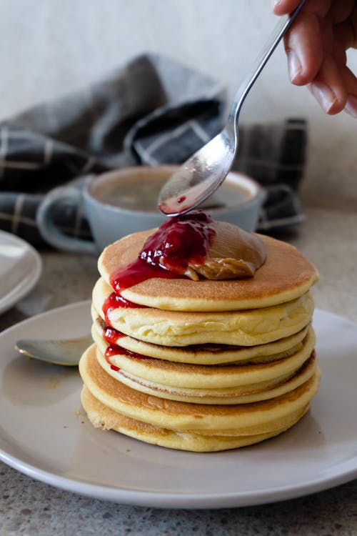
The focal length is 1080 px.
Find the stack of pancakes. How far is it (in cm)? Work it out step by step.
Position in the image: (202, 354)
Endpoints: (80, 371), (313, 336)
Apparent span = √((313 - 80)² + (371 - 336)²) = 236 px
Physical span ≈ 10.1 cm
Distance from the camera = focal length × physical span / apparent span = 1080 × 10.1 / 236 = 46.2 cm
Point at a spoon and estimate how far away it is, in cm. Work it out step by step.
Position in the image: (55, 349)
Endpoints: (15, 349), (87, 347)
Apparent span = √((87 - 15)² + (349 - 347)²) = 72 px
Physical span ≈ 3.6 cm
Distance from the camera = focal length × physical span / apparent span = 1080 × 3.6 / 72 = 54.0 cm
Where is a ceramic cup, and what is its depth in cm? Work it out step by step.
Position in the image: (138, 204)
Endpoints: (37, 215), (262, 194)
Apparent span = √((262 - 37)² + (215 - 194)²) = 226 px
Physical span ≈ 14.5 cm
Distance from the camera = focal length × physical span / apparent span = 1080 × 14.5 / 226 = 69.3 cm
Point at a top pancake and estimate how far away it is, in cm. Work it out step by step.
Position in the image: (215, 294)
Endpoints: (102, 276), (316, 281)
Apparent span = √((316 - 102)² + (281 - 276)²) = 214 px
Physical span ≈ 9.2 cm
Distance from the camera = focal length × physical span / apparent span = 1080 × 9.2 / 214 = 46.4 cm
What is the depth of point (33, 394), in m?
0.512
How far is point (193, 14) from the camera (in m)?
0.910
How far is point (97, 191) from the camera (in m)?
0.698
